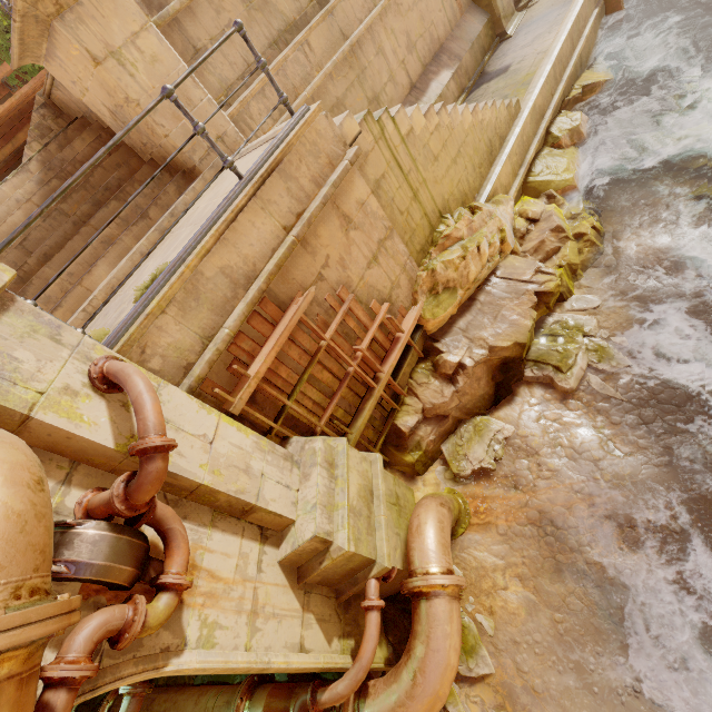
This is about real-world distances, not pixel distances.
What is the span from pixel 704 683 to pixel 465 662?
2300 mm

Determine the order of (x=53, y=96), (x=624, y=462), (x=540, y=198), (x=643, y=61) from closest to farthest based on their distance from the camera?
(x=624, y=462), (x=53, y=96), (x=540, y=198), (x=643, y=61)

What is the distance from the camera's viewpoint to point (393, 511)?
15.3 feet

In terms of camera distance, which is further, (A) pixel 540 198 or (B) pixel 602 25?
(B) pixel 602 25

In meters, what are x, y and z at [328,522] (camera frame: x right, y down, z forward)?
(-0.28, 1.69, 3.62)

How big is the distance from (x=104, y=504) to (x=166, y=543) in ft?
1.67

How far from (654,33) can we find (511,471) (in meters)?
14.9

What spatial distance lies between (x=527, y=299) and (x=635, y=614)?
4.37 metres

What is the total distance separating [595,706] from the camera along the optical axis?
144 inches

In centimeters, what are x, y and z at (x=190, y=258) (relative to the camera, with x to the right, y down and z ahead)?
(-159, -94, 344)

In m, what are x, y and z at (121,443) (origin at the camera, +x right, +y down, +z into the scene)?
(-1.62, 0.61, 2.47)

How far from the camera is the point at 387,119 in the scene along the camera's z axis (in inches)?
205

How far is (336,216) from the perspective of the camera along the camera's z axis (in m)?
4.68

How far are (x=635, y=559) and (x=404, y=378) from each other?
363 cm

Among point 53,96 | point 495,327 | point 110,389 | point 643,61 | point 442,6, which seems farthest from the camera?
point 643,61

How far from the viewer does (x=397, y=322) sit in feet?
18.1

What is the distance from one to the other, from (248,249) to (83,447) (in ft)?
7.95

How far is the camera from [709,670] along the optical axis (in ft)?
11.8

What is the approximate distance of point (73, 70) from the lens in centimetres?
480

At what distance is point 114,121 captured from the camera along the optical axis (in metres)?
5.39

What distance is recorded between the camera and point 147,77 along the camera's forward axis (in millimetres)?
4934

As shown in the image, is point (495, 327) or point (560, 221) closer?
point (495, 327)

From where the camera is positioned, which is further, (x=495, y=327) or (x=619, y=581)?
(x=495, y=327)
